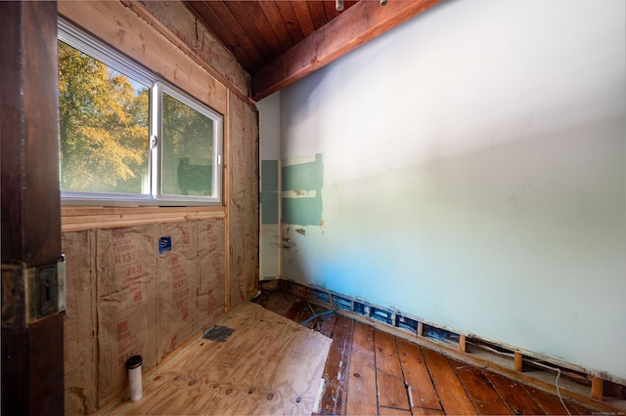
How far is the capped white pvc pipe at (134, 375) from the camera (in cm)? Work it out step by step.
Edges: (134, 355), (134, 401)
Actual span ≈ 28.9 cm
Span in the image = 401 - 355 = 46 px
Focal length ≈ 210 px
Depth = focal length · actual span / span in the image = 210 · 28.9 / 46 = 131.9 cm
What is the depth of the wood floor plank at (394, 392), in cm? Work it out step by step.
Edges: (377, 369), (408, 409)
Actual span ≈ 33.2 cm
Span in the image = √((408 - 377)² + (409 - 369)²) = 51 px
Depth = focal length · actual span / span in the image = 210 · 33.2 / 51 = 136.7 cm
